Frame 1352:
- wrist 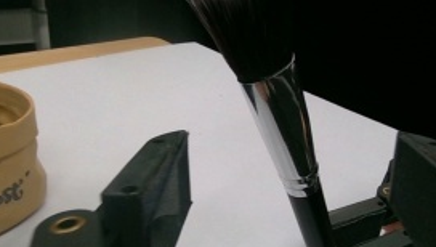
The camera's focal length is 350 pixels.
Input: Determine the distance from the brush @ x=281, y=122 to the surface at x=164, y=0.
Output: 145.3 cm
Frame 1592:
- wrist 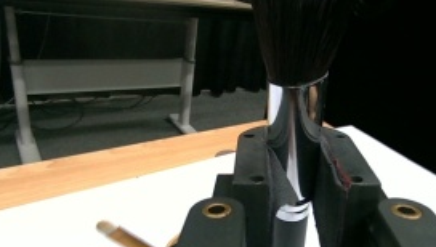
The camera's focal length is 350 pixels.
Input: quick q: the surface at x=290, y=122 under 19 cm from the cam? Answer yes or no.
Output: yes
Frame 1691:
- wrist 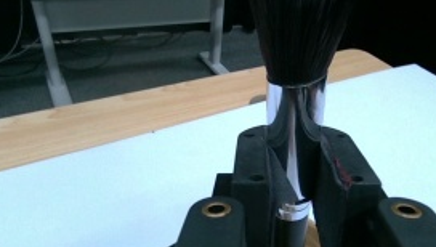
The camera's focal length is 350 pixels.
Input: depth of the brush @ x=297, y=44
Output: 7.7 cm
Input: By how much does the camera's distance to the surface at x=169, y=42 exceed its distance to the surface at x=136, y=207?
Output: 186.4 cm
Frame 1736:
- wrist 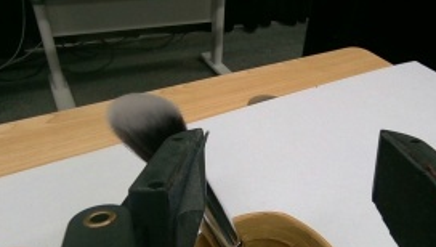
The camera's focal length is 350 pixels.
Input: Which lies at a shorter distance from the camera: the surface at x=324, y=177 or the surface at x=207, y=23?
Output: the surface at x=324, y=177
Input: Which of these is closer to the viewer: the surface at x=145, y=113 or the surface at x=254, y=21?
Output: the surface at x=145, y=113
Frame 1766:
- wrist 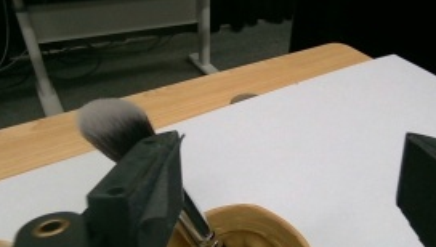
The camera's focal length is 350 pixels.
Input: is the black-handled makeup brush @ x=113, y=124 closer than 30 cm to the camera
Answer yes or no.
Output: yes
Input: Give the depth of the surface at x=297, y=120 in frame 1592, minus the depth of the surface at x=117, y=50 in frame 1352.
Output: -51.2 cm
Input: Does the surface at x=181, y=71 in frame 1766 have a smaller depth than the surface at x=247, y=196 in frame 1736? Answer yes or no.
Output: no
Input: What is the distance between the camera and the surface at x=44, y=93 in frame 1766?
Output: 153.7 cm
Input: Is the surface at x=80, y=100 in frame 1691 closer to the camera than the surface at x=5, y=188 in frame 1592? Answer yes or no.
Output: no
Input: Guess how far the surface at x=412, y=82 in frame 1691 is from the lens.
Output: 43.9 cm
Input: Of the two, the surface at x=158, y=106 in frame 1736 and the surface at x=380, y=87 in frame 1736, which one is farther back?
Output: the surface at x=380, y=87 in frame 1736
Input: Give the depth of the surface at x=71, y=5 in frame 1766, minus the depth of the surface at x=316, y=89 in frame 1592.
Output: 139.8 cm
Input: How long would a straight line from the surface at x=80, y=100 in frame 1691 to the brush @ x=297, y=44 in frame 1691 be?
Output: 161.3 cm
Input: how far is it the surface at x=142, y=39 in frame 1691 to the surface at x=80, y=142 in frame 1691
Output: 188.5 cm
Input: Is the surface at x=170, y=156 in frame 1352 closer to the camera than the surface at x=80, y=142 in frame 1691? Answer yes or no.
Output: yes
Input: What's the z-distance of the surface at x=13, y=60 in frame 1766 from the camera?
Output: 172.7 cm
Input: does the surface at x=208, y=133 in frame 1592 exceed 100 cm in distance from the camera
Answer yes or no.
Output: no
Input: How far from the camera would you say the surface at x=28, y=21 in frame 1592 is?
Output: 146.2 cm
